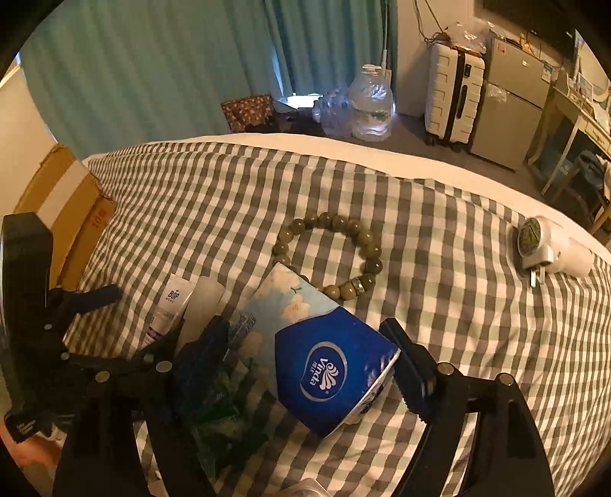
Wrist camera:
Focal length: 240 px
### Now find how far the dark patterned box at pixel column 246, row 111 is from the white hard-shell suitcase at pixel column 454, row 97. Use a full sentence.
The distance separating the white hard-shell suitcase at pixel column 454, row 97 and the dark patterned box at pixel column 246, row 111 is roughly 50.4 inches.

### Estimate the distance between the camera and the white hard-shell suitcase at pixel column 454, row 97. Use a full sentence.
The camera is separated from the white hard-shell suitcase at pixel column 454, row 97 by 34.1 inches.

### Work out how far the dark patterned box at pixel column 246, row 111 is from the camera's viewpoint. Use a full sentence.
The dark patterned box at pixel column 246, row 111 is at a depth of 51.6 inches.

### Compute the depth of the spot at pixel column 367, row 298 in camera coordinates. Use a full sentence.
From the viewpoint of this photo, the spot at pixel column 367, row 298 is 6.1 inches away.

